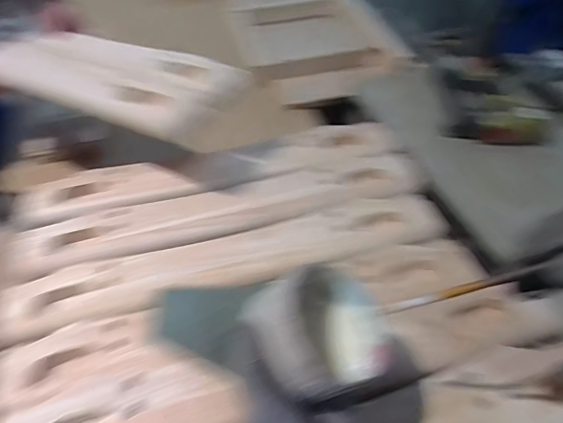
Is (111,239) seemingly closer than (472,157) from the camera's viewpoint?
Yes

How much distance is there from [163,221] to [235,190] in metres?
0.098

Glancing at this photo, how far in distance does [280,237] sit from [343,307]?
18.3 cm

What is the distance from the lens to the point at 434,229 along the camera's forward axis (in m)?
0.500

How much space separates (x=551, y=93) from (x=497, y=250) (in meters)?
0.430

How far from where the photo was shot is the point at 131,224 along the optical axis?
1.609 feet

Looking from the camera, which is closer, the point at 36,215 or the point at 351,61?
the point at 36,215

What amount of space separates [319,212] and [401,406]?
0.243m

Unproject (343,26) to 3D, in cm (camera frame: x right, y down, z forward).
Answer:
(14.7, -44.7, 103.9)

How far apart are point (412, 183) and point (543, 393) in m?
0.273

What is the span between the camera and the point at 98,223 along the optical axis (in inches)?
19.39

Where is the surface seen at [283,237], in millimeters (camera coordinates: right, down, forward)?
(2, 30, 465)

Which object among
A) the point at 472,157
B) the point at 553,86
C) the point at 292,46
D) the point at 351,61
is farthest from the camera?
the point at 292,46

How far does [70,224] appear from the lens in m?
0.489

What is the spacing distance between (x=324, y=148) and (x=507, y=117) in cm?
30.7

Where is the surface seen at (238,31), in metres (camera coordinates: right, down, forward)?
(-0.107, -0.442, 1.037)

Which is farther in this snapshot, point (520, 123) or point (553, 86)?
point (553, 86)

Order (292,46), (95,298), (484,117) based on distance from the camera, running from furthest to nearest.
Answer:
(292,46) → (484,117) → (95,298)

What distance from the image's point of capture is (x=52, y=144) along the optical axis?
0.829 metres

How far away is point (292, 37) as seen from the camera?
1.055 meters

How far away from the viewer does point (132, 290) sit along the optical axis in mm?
427

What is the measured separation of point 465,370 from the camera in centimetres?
34.8

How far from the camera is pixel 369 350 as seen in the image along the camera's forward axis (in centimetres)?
28.0
